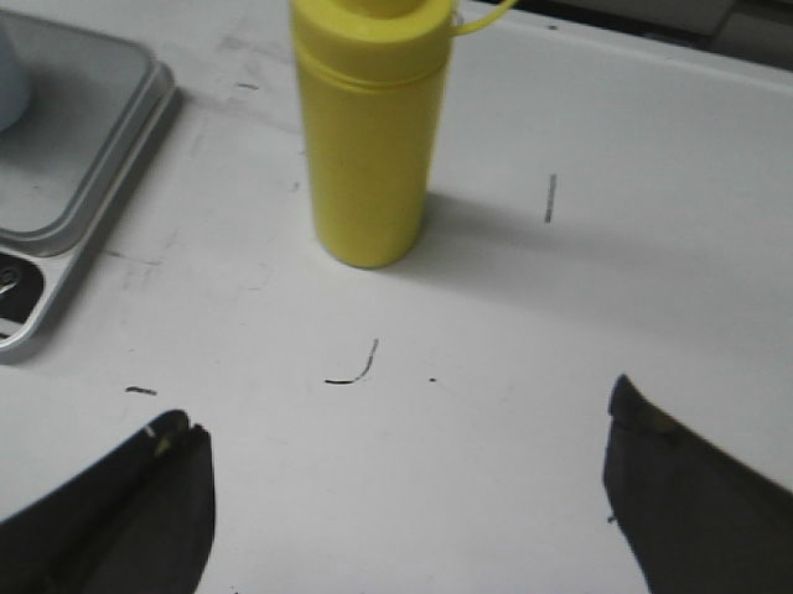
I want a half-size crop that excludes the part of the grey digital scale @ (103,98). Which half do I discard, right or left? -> left
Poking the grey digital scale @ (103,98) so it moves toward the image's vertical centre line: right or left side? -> left
